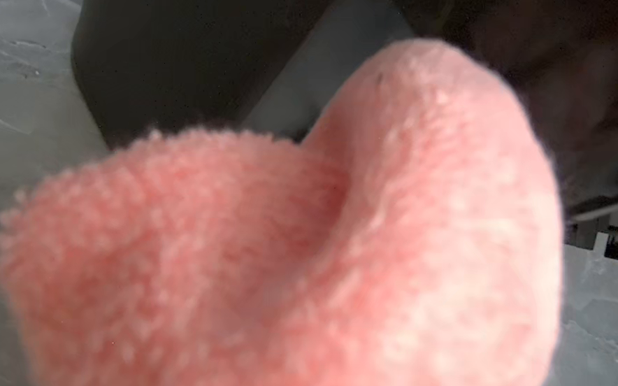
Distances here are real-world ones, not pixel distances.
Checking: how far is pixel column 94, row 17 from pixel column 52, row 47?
5 cm
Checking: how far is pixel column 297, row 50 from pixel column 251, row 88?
2 cm
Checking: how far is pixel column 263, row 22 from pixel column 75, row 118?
14 cm
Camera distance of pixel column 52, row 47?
24 cm
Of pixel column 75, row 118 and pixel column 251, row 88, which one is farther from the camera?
Pixel column 75, row 118
